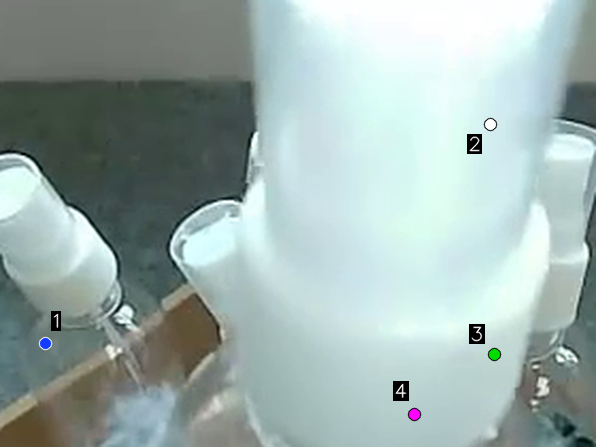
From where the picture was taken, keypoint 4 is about 8 cm away.
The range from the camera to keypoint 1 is 24 cm.
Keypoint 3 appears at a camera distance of 8 cm.
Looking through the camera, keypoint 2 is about 6 cm away.
